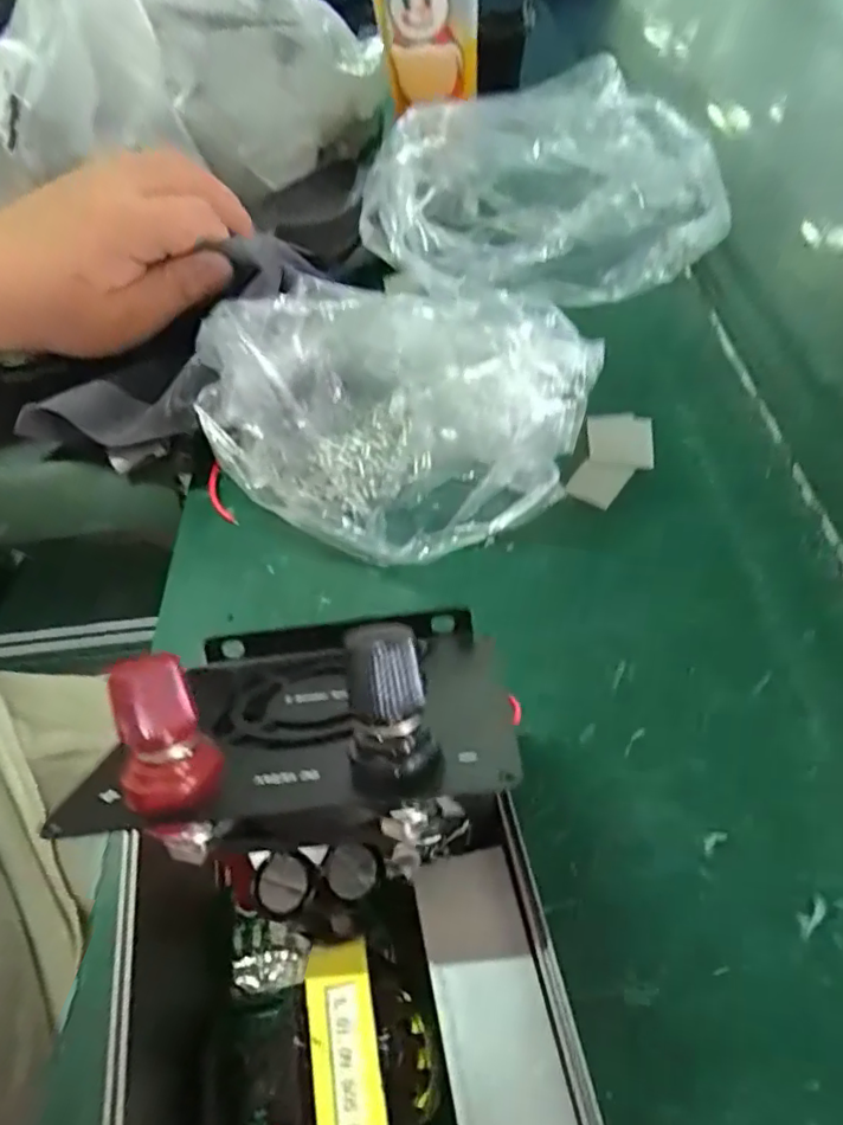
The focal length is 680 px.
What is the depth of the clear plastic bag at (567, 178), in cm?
39.2
